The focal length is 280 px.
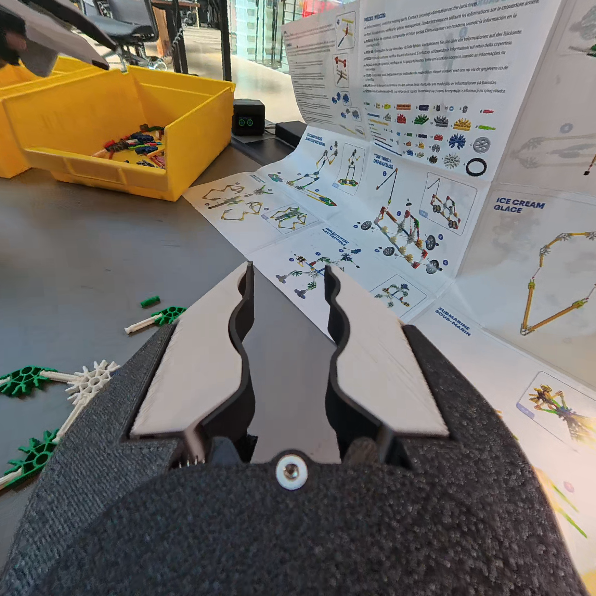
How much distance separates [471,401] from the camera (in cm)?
7.1

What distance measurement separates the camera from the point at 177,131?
34.7cm

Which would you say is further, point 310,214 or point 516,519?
point 310,214

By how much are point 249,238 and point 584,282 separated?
33.6cm

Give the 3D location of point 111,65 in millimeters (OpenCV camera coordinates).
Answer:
(-2136, -2652, 3052)

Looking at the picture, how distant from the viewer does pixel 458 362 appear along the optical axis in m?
0.270

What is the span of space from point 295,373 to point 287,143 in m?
0.551

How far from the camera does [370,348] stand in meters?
0.086

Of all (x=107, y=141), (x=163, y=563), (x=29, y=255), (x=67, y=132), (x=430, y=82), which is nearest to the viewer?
(x=163, y=563)

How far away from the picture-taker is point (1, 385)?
198 millimetres

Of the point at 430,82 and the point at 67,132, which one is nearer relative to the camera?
the point at 430,82

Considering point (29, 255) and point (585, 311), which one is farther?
point (29, 255)

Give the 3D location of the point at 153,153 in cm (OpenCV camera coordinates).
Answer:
(-25.3, -25.3, 47.0)

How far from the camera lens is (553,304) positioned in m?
0.255

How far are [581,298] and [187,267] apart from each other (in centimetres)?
37.5

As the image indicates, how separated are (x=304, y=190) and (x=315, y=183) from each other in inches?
1.08

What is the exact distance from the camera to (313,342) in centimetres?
26.6

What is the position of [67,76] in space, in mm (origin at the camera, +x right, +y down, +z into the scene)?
(-367, -351, 423)

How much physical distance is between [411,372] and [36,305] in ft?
1.089

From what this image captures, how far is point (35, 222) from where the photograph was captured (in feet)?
1.094

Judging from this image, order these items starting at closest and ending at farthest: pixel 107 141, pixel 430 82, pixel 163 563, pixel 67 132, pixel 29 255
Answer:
pixel 163 563
pixel 430 82
pixel 29 255
pixel 67 132
pixel 107 141

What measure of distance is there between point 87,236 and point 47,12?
22.3 cm

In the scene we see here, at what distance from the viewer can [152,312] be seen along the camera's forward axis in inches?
10.48
